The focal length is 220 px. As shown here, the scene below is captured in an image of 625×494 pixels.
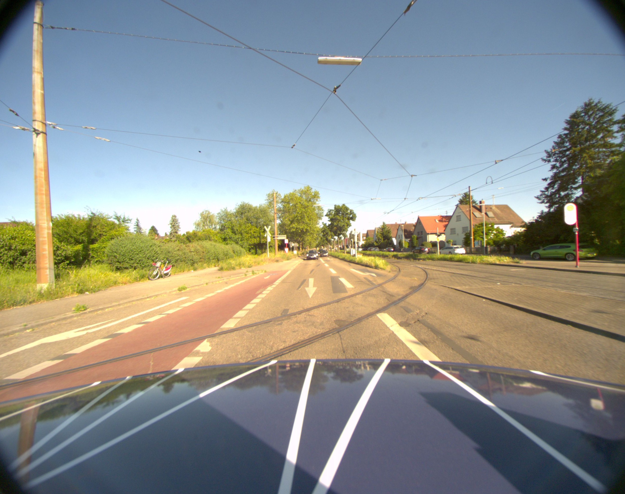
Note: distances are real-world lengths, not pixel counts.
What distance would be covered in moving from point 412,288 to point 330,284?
141 inches

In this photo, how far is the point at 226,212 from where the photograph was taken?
38499 millimetres

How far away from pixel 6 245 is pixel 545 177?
78.6 m

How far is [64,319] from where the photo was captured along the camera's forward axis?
18.6ft

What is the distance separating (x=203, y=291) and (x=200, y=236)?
24622mm

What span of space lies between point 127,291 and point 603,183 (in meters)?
36.7

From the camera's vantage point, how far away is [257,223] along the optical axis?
1517 inches

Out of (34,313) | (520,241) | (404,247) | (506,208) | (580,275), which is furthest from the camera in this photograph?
(404,247)

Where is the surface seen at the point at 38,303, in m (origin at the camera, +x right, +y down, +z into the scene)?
(-8.57, 1.67, 6.84)

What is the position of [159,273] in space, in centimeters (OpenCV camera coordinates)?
(-833, 131, 1187)

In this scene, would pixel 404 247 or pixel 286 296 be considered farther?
pixel 404 247

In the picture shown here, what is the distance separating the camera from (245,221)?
124 ft

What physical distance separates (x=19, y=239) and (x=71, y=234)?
4.59 m

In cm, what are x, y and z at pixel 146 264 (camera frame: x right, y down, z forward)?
(-956, 85, 1251)

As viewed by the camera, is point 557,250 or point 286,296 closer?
point 286,296

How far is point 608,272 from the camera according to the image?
1046cm

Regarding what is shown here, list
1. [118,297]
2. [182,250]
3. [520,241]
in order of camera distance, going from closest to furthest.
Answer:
[118,297] → [182,250] → [520,241]

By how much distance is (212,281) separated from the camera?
11954mm

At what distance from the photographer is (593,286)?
779 centimetres

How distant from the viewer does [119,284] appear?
9.82 m

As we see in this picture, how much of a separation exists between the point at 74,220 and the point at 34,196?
9751mm

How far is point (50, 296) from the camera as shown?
7.28 meters
